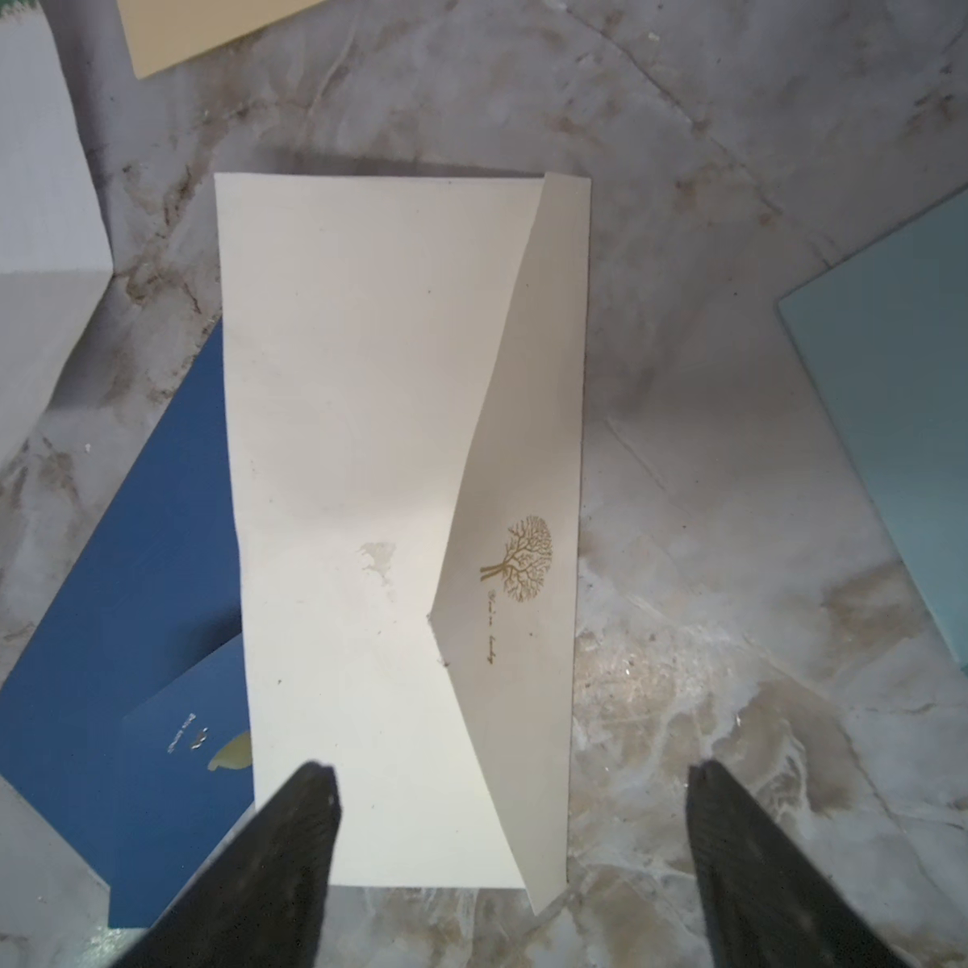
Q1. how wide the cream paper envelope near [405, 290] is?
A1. 10.8 centimetres

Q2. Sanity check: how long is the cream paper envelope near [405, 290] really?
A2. 22.0 centimetres

